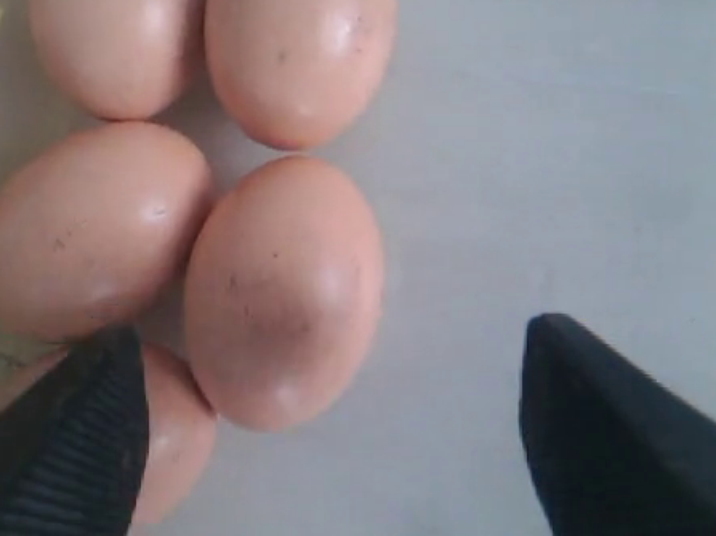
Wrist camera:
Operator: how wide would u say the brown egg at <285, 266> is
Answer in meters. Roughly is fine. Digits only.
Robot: 0.04
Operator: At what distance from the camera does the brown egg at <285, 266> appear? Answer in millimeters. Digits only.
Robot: 156
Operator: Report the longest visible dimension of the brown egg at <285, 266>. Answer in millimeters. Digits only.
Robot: 56
